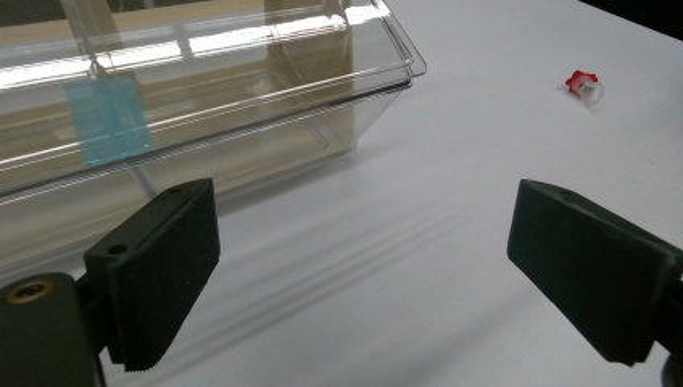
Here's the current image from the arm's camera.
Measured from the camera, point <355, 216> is 20.9 centimetres away.
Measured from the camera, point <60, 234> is 16.9 centimetres away.
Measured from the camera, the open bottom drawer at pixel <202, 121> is 13.4 centimetres away.
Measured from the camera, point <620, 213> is 22.7 centimetres away.
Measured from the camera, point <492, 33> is 40.7 centimetres away.
